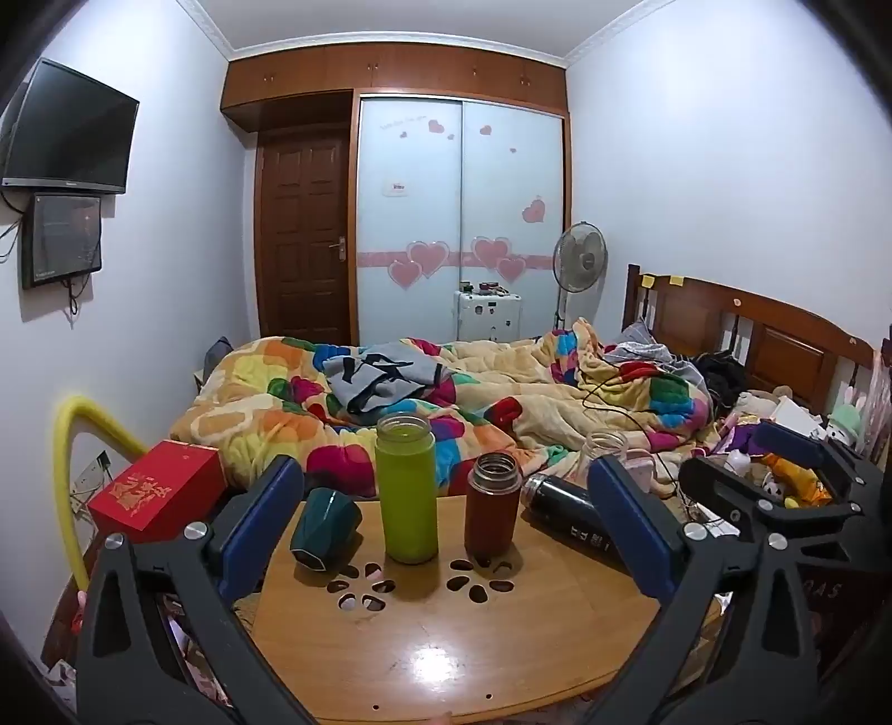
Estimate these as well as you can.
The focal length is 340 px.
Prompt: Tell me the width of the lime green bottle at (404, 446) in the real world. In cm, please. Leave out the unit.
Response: 6.1

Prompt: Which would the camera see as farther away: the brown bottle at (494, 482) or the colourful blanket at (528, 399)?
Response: colourful blanket

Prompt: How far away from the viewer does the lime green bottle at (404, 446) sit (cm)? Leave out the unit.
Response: 31.8

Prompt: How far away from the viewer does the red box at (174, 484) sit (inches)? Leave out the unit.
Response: 16.2

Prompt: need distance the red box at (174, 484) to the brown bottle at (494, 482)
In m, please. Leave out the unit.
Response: 0.515

